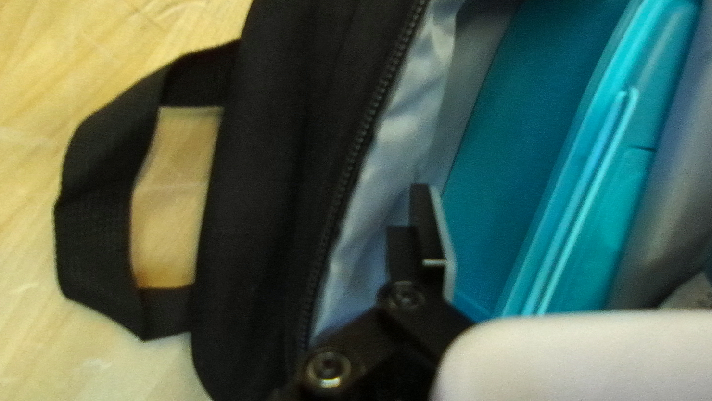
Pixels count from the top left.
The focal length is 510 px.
Depth estimate for the spot at (568, 137), please. Roughly is fine. Answer: Close to 194 mm.
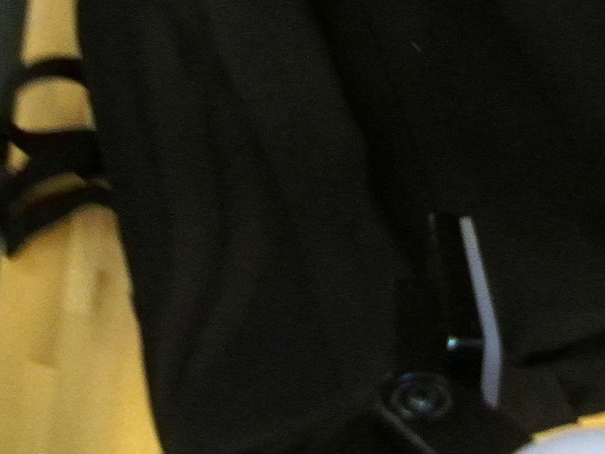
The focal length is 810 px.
Depth estimate for the backpack at (377, 65), please. Roughly is fine. Answer: Close to 286 mm.
